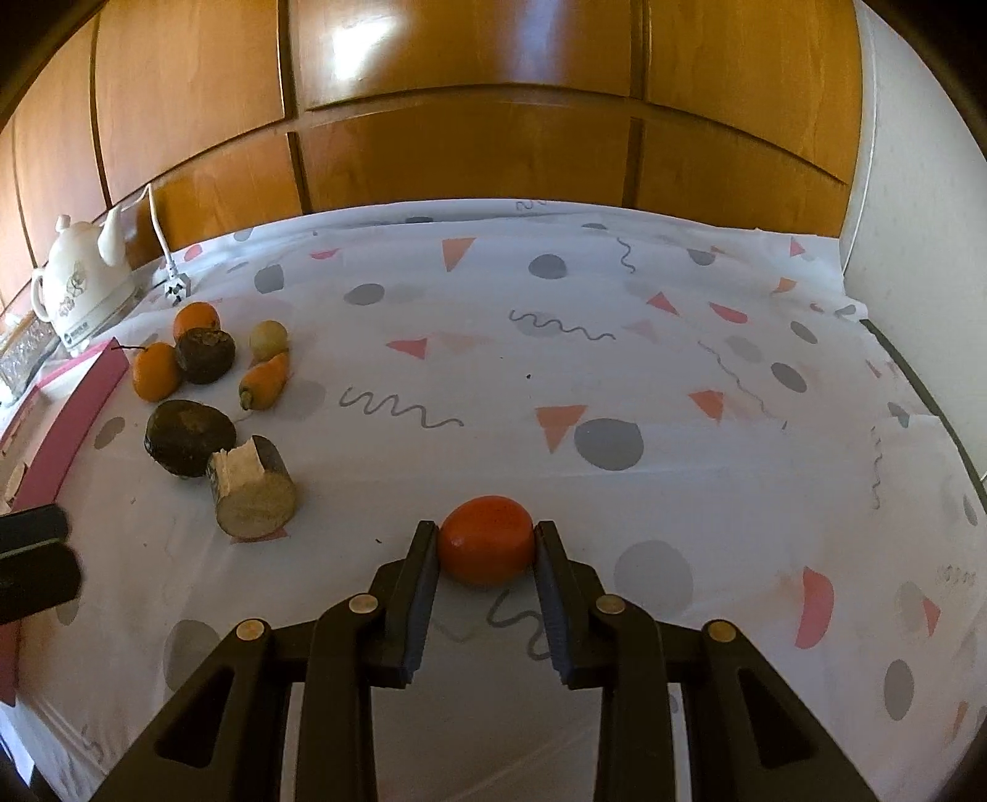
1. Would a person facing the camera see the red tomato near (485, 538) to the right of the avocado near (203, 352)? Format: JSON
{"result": "no"}
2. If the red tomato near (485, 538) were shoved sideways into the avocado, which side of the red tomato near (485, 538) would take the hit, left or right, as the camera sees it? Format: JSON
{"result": "left"}
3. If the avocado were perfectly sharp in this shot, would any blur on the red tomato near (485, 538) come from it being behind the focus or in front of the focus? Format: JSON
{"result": "in front of the focus"}
